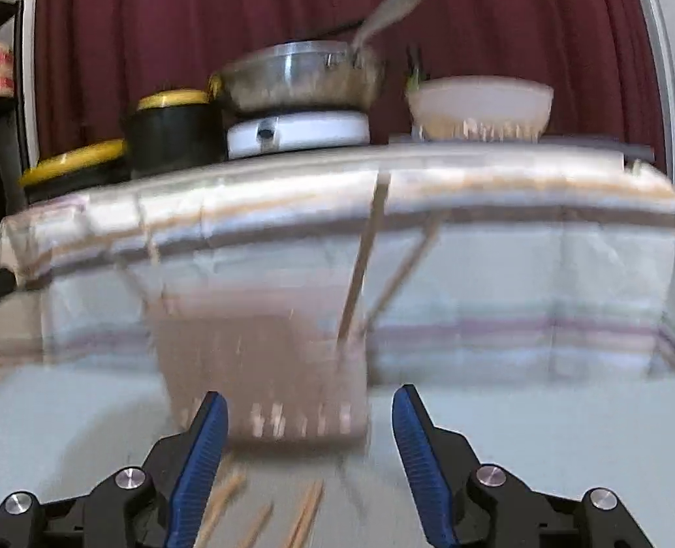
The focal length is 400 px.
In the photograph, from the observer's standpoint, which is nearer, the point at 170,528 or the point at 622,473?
the point at 170,528

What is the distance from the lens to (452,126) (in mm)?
513

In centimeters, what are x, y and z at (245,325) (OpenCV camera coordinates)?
(-6.9, 3.8, 29.1)

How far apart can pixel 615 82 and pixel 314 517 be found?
953mm

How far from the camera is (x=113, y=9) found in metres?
0.914

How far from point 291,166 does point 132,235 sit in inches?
9.98

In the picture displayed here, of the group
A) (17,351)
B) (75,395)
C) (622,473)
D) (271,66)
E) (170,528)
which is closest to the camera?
(170,528)

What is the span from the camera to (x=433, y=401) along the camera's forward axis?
385 mm

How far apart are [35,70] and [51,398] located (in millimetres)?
1128

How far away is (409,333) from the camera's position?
0.489 metres

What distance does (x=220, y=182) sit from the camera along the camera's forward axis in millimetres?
564

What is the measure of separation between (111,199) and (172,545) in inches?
26.71

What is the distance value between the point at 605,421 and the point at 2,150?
1.468 m

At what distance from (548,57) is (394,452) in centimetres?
96.5

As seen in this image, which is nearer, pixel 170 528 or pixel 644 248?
pixel 170 528

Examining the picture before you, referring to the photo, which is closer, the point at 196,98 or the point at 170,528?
the point at 170,528

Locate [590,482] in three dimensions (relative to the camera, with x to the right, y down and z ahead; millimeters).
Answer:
(207, 161, 241)

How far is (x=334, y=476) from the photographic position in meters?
0.297

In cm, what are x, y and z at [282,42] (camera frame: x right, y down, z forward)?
(-13.4, -61.5, 92.2)

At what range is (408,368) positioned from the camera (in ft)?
1.644

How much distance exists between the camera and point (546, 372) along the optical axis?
1.521 feet

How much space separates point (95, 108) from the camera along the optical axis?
39.15 inches

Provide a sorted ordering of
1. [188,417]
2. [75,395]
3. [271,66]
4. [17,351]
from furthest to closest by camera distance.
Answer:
[17,351]
[271,66]
[75,395]
[188,417]
